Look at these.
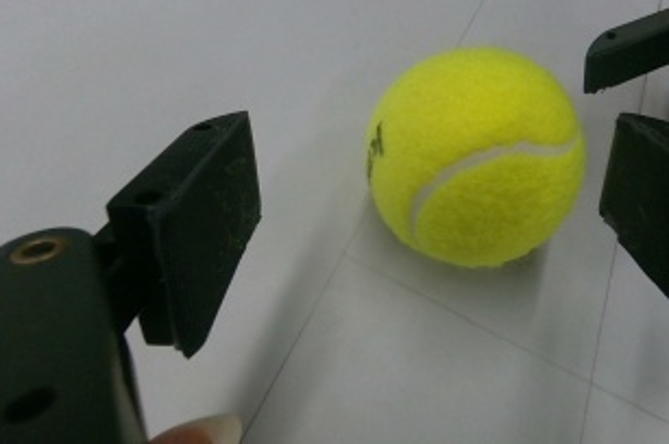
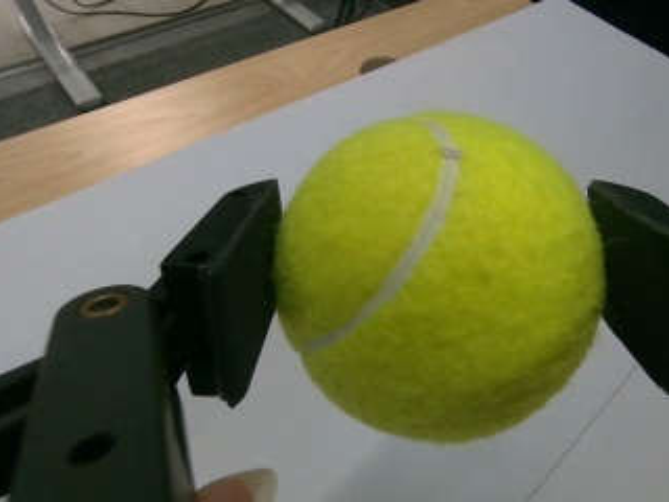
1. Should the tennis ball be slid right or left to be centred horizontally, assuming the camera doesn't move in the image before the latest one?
left
